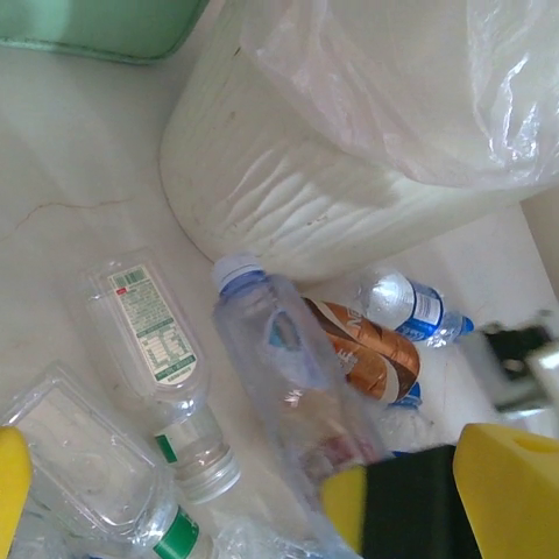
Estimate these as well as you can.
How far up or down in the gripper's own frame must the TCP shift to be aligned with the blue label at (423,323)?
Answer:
Shift 0.146 m down.
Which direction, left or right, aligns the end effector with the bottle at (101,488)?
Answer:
Confirmed: left.
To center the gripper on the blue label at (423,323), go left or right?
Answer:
right
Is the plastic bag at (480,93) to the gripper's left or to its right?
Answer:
Looks like right.
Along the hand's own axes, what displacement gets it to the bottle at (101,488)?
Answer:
You'd move 0.071 m left, 0.130 m down and 0.098 m forward.
